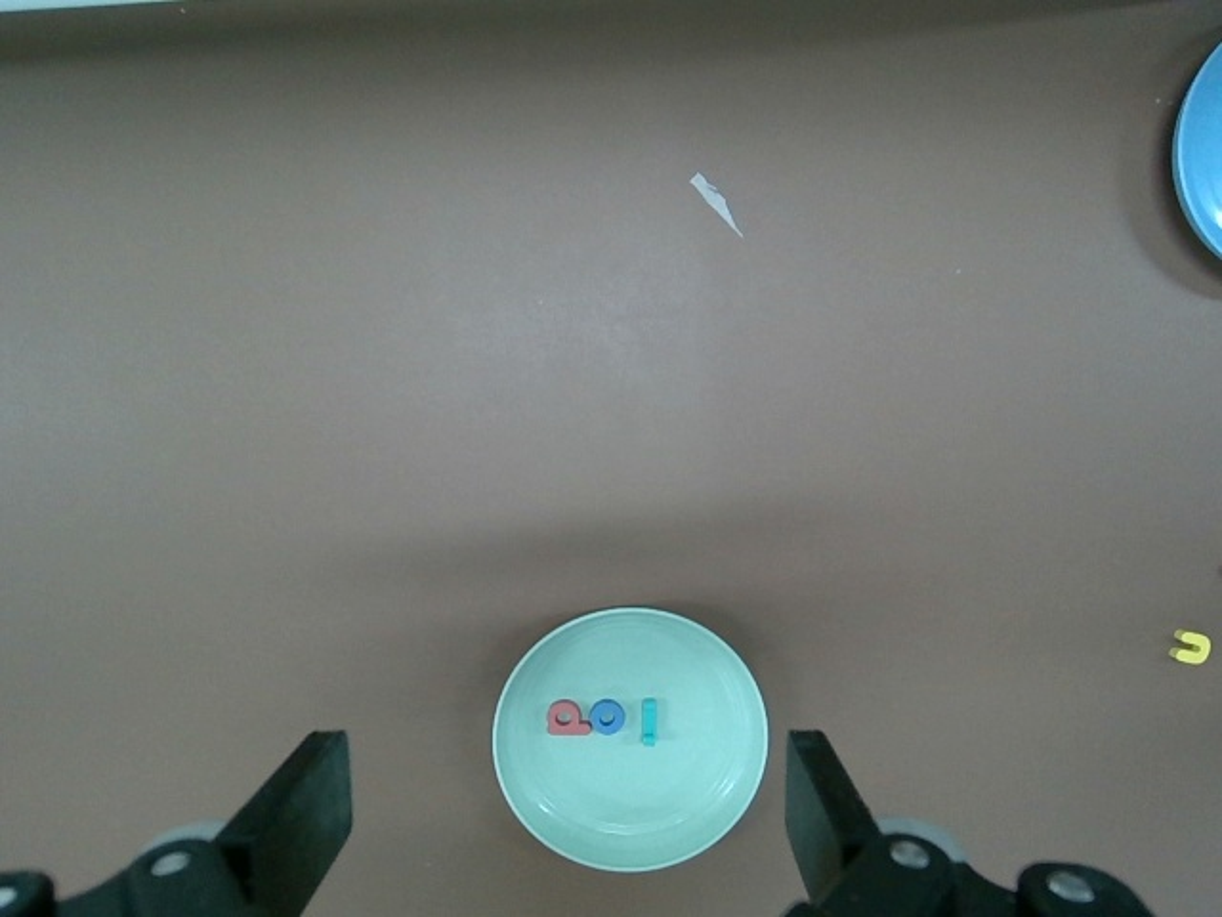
**Question:** the green plate near [621, 803] how wide
**Answer:** approximately 19.8cm

**Question:** Let me know the depth of the green plate near [621, 803].
**Answer:** approximately 55.5cm

